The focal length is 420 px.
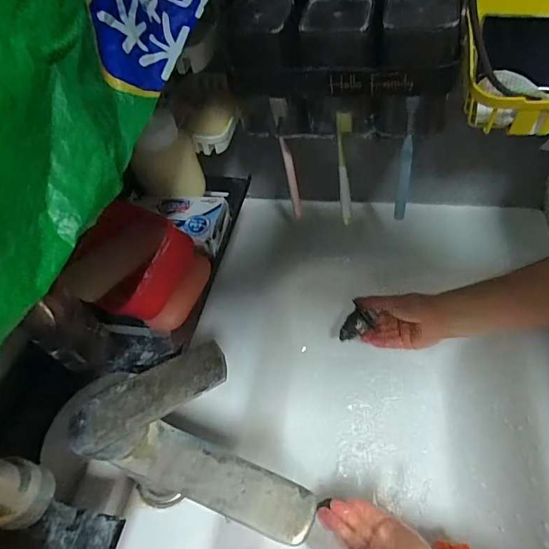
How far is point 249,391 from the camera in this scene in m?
0.59

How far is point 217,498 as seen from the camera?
1.007 ft

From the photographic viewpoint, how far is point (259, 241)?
62.9 cm

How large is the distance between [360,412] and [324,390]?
0.190 feet

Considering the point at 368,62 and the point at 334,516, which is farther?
the point at 334,516

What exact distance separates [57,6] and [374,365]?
563 mm

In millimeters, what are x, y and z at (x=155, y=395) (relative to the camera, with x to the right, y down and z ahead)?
(-81, 83, 308)

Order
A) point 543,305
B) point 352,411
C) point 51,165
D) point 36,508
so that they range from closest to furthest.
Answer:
point 51,165
point 36,508
point 543,305
point 352,411

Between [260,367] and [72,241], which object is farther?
[260,367]

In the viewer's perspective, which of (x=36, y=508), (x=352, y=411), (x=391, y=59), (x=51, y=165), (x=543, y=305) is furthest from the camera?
(x=352, y=411)

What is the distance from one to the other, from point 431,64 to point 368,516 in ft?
1.45

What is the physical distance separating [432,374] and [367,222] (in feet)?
0.78

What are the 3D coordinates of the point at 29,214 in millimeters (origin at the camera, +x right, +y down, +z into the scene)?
(-79, -20, 143)

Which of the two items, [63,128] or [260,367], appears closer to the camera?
[63,128]

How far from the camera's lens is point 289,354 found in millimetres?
615

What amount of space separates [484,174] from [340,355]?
33.7 cm

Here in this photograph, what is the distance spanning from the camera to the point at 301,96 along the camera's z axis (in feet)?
1.23

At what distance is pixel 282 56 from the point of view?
0.35 metres

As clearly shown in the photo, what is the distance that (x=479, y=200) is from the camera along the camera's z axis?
0.59 metres

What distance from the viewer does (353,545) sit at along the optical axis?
44.3 centimetres

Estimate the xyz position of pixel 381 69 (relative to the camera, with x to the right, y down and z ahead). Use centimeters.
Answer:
(9.4, -17.9, 34.1)

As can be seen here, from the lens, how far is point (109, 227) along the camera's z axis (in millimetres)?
371

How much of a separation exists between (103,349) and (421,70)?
1.181 feet
